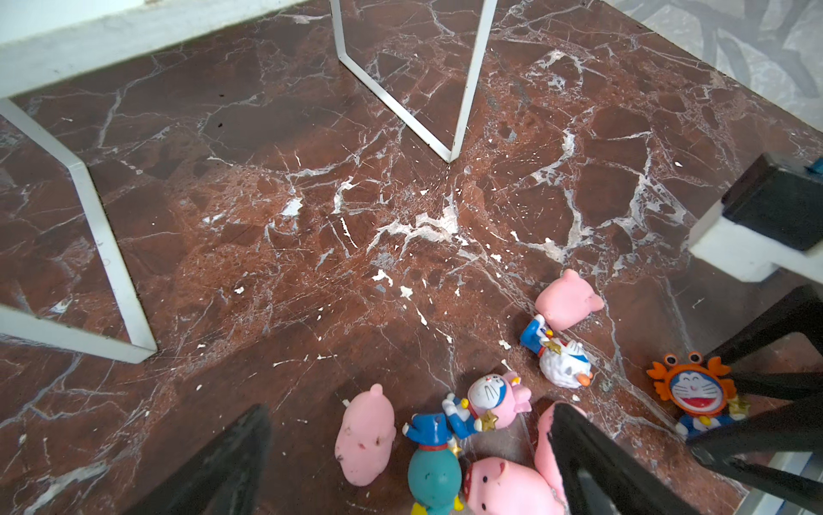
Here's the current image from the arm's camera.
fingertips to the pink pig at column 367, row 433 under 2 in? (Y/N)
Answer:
N
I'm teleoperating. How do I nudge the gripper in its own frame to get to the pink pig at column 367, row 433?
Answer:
left 0.9 in, down 2.4 in, forward 1.5 in
